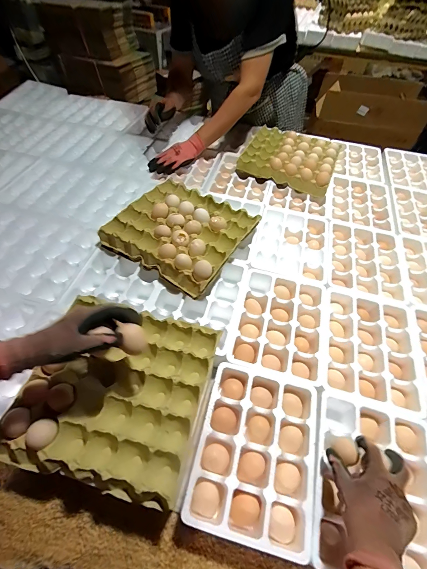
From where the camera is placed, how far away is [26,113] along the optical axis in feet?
3.155

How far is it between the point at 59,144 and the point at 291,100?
856mm

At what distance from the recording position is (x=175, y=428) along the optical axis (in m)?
0.446

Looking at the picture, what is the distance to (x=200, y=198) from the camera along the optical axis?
0.746 metres

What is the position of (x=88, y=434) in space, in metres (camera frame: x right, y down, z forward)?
(-0.187, 0.225, 0.415)

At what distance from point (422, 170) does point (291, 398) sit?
38.26 inches

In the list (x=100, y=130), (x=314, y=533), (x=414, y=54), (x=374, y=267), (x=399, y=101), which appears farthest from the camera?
(x=414, y=54)

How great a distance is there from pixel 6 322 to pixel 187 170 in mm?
662

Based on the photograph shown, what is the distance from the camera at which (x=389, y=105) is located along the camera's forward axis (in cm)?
153.2

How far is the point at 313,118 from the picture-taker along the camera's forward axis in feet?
5.839

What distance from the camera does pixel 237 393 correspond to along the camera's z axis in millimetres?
521

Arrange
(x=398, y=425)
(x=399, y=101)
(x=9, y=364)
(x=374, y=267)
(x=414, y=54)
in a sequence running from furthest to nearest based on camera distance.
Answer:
(x=414, y=54) → (x=399, y=101) → (x=374, y=267) → (x=398, y=425) → (x=9, y=364)

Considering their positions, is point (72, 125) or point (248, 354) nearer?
point (248, 354)

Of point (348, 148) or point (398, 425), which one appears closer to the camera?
point (398, 425)

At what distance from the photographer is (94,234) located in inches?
27.24

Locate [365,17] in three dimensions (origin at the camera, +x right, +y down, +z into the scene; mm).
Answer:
(1094, -1920, 1985)

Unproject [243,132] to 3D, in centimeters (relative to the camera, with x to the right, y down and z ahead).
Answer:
(11.6, -59.3, 107.9)

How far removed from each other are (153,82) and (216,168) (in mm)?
717

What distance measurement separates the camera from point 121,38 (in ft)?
3.611

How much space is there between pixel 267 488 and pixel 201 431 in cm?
12.7

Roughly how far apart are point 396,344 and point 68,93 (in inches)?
54.44

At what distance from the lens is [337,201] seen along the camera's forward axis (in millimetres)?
860

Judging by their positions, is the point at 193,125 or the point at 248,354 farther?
the point at 193,125
